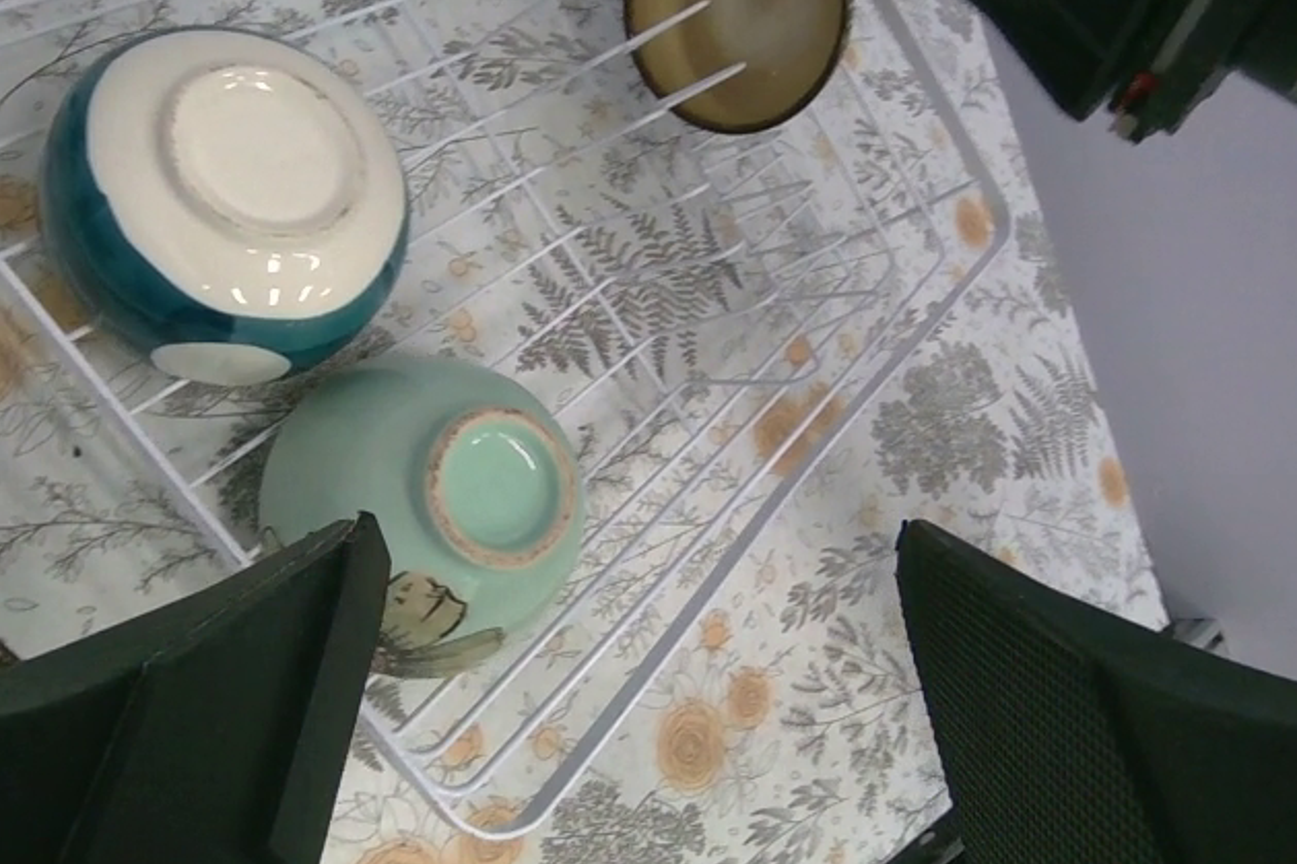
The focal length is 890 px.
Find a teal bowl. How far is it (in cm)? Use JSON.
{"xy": [421, 444], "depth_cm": 27.7}
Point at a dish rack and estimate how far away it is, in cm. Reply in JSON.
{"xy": [700, 279], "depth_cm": 48.0}
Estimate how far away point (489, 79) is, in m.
0.424
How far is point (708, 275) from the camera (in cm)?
48.5
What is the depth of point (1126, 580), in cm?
68.5
